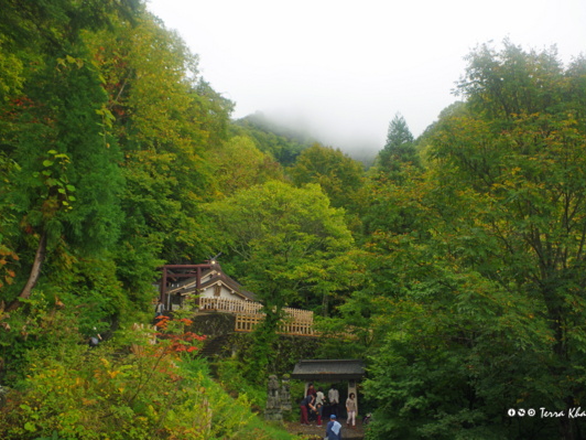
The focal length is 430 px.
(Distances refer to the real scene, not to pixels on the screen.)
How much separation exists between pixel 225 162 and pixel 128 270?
70.8ft

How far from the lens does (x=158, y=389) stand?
22.0 feet

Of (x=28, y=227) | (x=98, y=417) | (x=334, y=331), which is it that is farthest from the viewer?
(x=334, y=331)

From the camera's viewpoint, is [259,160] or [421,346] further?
[259,160]

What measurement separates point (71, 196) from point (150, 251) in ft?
28.3

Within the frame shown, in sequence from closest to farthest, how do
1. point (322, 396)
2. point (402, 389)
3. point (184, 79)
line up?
point (402, 389)
point (322, 396)
point (184, 79)

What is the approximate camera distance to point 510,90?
9.74m

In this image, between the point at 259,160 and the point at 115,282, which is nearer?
the point at 115,282

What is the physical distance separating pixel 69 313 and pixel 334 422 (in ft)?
23.1

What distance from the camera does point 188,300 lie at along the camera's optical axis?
8641 millimetres

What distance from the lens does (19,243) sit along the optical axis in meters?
8.41

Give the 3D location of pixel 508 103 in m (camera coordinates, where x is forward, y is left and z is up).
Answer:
(10.02, -5.02, 2.72)

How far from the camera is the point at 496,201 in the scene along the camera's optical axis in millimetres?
8508

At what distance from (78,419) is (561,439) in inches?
322

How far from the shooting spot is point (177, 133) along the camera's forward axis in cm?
2036

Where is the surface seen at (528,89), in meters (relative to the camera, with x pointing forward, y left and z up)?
(9.55, -5.24, 2.89)

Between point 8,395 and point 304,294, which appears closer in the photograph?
point 8,395

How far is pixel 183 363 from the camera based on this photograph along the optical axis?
10.2 metres

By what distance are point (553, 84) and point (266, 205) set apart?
16.3 meters

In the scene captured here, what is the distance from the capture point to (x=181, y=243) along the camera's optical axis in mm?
26319

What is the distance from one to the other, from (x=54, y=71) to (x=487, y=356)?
10.1m

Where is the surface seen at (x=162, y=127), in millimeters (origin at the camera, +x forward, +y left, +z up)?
(17354, 5244, 3716)

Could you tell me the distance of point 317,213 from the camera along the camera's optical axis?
22788 millimetres
